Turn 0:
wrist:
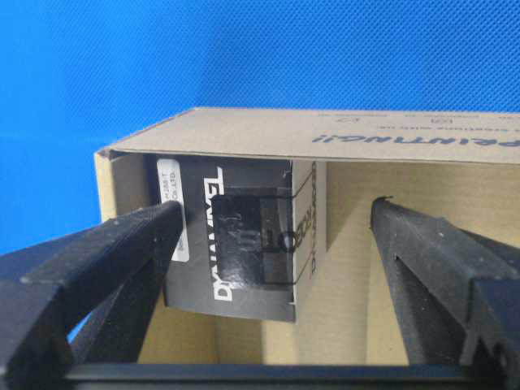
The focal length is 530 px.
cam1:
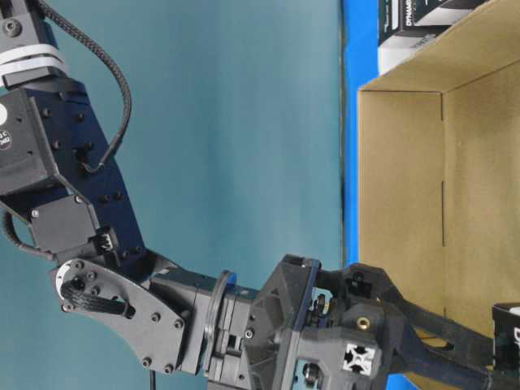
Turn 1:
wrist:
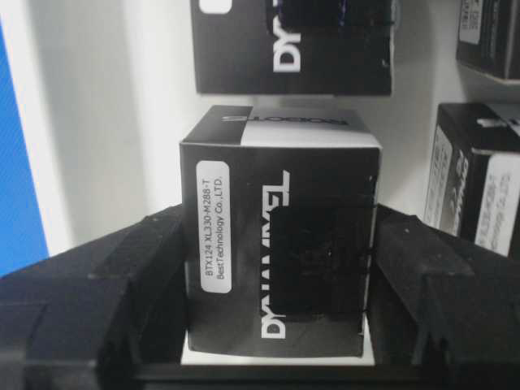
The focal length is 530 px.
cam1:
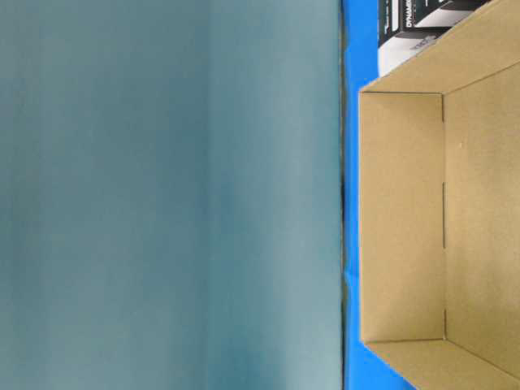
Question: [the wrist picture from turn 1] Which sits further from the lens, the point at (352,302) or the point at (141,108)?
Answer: Out of the point at (141,108) and the point at (352,302), the one further from the camera is the point at (141,108).

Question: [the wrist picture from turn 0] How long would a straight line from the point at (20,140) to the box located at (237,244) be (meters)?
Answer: Measured point to point, the point at (20,140) and the box located at (237,244) are 0.133m apart.

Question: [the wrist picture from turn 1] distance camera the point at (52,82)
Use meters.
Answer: The camera's distance to the point at (52,82) comes out to 0.163m.

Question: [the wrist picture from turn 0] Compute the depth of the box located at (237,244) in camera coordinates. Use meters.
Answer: The image puts the box located at (237,244) at a depth of 0.166m.

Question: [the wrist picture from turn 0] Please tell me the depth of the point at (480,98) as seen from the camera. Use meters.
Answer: The estimated depth of the point at (480,98) from the camera is 0.179m.

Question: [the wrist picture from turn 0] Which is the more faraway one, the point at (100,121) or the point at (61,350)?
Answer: Between the point at (100,121) and the point at (61,350), the one lying at greater depth is the point at (100,121).

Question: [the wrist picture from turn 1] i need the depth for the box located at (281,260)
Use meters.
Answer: The range from the camera to the box located at (281,260) is 0.128m.

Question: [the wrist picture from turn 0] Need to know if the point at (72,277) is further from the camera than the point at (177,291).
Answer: no

